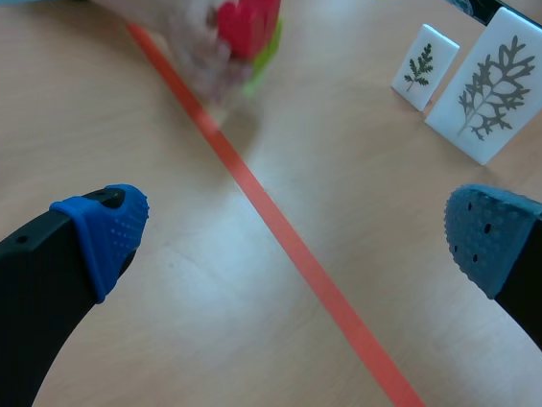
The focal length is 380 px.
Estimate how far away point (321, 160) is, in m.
0.39
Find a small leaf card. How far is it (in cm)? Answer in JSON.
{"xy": [425, 67], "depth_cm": 46.2}
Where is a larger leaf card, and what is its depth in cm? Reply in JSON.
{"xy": [497, 87], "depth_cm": 39.5}
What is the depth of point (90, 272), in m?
0.09
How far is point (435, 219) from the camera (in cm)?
37.0
